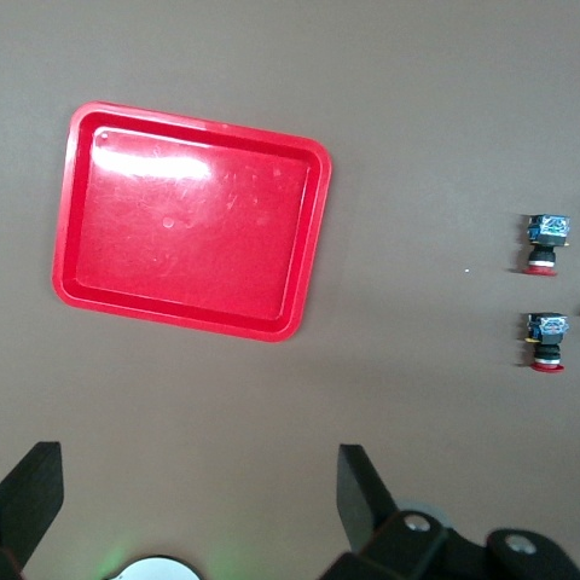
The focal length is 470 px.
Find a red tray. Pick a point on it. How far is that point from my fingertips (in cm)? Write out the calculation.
Where the fingertips would meet: pixel (200, 472), depth ~ 16.4 cm
Red tray: pixel (190, 224), depth ~ 63.0 cm
Forward = object depth - fingertip depth = 63.0 - 16.4 = 46.6 cm
Right of the fingertips ~ -4.3 cm
Down from the fingertips ~ -15.8 cm
Straight-line distance = sqrt(forward**2 + right**2 + down**2) = sqrt(46.6**2 + (-4.3)**2 + (-15.8)**2) = 49.4 cm
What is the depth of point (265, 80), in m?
0.598
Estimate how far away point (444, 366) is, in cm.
65.9
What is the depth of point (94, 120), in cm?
59.3
